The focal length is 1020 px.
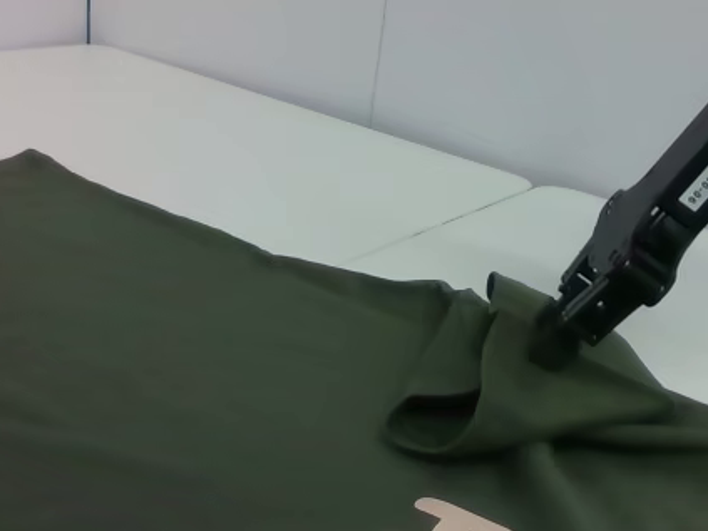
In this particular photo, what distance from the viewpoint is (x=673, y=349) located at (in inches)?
24.04

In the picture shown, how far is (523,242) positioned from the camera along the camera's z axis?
0.757 metres

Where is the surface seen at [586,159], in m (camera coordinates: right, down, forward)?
(0.204, -0.093, 0.897)

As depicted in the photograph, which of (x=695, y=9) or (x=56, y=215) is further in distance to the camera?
(x=695, y=9)

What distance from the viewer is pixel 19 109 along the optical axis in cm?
89.2

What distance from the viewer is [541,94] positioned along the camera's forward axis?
2.972ft

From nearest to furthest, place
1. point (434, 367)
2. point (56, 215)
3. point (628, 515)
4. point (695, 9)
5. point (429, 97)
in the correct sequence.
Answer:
point (628, 515), point (434, 367), point (56, 215), point (695, 9), point (429, 97)

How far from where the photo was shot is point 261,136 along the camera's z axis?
0.922m

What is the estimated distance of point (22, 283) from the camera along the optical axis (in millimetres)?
572

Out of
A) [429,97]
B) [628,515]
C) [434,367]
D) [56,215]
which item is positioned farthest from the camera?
[429,97]

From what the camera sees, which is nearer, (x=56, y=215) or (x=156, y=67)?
(x=56, y=215)

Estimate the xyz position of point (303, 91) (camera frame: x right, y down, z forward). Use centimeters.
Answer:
(-5.0, -17.6, 104.2)

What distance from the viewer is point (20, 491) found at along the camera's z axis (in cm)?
40.0

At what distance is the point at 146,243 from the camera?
0.648 m

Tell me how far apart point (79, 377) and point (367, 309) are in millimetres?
178

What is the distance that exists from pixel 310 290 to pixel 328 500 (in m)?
0.209

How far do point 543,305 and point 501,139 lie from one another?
16.90 inches

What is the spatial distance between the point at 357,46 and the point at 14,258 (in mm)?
490

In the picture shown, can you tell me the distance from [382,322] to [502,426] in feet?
0.442

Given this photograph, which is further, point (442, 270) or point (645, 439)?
point (442, 270)

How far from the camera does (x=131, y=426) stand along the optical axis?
45.2 centimetres

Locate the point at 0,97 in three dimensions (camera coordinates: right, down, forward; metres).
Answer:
(-0.309, -0.146, 0.917)

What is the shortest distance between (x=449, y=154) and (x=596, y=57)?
165 mm
